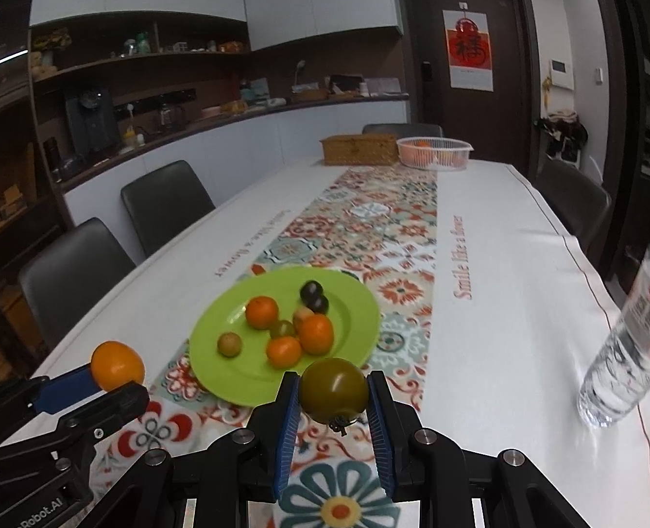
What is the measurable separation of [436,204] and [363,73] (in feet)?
5.70

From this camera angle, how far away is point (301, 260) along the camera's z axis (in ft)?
1.55

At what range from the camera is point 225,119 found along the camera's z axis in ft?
4.87

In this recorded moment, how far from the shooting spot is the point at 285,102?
6.639ft

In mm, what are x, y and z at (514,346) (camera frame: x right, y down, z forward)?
(204, 83, 266)

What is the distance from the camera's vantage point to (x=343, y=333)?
0.31 metres

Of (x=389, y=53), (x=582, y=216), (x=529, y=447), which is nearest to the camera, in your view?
(x=529, y=447)

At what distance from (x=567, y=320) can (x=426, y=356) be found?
20.3cm

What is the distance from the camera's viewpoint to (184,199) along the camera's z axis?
3.702 feet

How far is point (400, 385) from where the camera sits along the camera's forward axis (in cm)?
25.4

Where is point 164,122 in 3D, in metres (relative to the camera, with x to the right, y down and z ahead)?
(-0.913, -0.836, 1.405)

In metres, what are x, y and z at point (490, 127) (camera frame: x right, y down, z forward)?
(1.239, -1.087, 1.864)

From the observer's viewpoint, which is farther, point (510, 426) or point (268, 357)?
point (268, 357)

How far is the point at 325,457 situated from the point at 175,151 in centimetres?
135.3

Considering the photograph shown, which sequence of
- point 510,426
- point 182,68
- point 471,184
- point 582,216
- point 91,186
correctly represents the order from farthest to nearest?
point 182,68
point 91,186
point 471,184
point 582,216
point 510,426

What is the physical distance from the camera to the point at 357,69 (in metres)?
1.82

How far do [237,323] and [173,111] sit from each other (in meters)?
1.65

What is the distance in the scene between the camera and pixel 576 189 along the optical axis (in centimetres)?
48.8

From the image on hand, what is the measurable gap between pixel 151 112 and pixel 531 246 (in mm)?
1877

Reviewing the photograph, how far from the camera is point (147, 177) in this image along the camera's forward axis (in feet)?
3.30

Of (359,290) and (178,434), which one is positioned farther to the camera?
(359,290)

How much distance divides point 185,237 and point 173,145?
77.1 centimetres

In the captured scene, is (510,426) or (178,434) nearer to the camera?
(510,426)
